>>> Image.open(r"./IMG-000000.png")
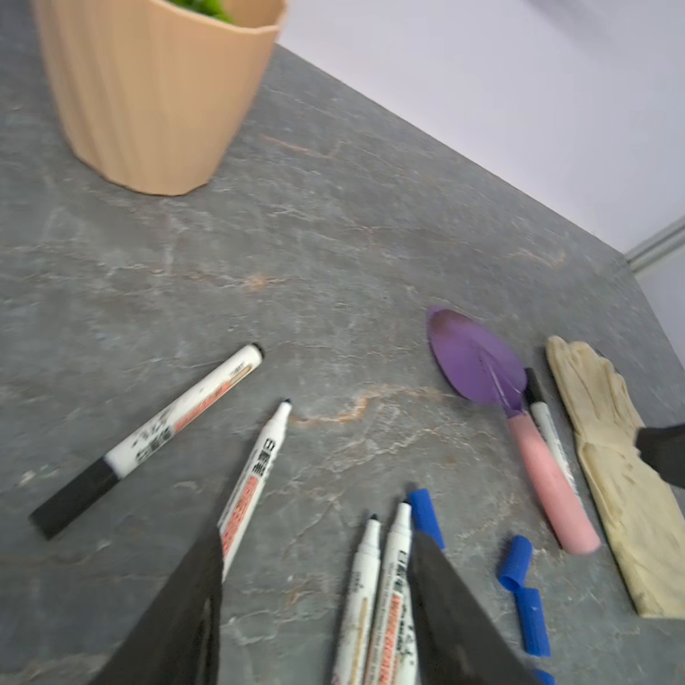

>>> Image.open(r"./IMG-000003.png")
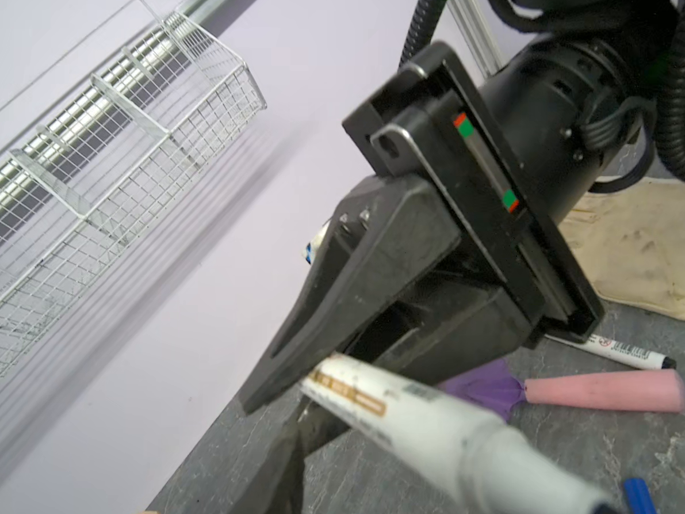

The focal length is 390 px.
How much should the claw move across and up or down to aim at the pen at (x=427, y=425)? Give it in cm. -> Right: 0.7 centimetres / up: 3.1 centimetres.
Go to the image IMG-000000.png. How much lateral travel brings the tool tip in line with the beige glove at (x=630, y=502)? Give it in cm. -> Right: 30.0 centimetres.
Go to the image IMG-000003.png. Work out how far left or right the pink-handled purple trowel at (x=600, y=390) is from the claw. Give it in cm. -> Right: 15.1 centimetres.
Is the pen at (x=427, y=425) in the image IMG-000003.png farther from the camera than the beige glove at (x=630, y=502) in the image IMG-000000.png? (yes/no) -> No.
